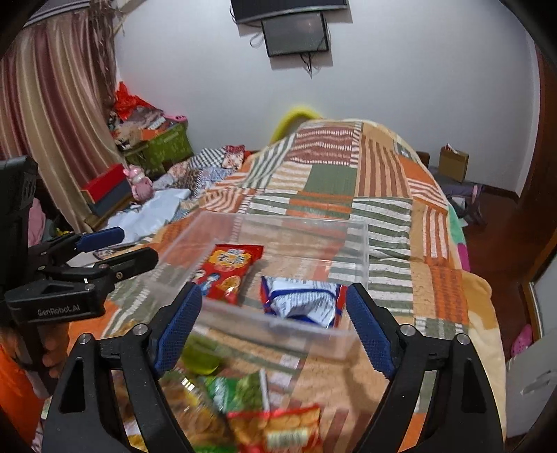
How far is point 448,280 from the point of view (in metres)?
0.237

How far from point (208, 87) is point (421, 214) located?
1.679 m

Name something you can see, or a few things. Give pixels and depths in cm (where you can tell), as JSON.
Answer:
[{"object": "green packet", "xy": [237, 392], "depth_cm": 16.7}, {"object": "cardboard box", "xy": [453, 164]}, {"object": "white-and-blue packet", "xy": [303, 300], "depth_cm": 21.6}, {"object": "clear plastic box", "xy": [362, 244]}, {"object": "red snack packet", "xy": [226, 272], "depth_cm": 29.0}, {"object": "red-orange packet", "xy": [279, 429]}]

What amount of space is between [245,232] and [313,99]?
130.4 cm

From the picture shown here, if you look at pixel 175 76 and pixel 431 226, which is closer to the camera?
pixel 431 226

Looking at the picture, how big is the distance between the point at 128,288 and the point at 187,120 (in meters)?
1.736

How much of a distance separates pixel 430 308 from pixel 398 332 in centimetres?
21.3

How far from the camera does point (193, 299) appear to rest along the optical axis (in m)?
0.098

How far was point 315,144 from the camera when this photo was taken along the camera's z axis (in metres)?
0.544

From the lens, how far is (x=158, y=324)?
7.4 cm

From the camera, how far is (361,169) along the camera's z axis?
46.0 cm

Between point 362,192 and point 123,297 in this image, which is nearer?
point 123,297

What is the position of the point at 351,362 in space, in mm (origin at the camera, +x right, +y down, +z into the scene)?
(86, 142, 190)

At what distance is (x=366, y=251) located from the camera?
0.221m

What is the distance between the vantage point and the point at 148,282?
0.230 meters

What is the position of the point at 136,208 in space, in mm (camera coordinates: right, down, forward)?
(-635, -105, 863)

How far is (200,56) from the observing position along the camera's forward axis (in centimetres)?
117.0

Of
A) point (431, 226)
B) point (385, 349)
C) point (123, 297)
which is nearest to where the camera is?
point (385, 349)
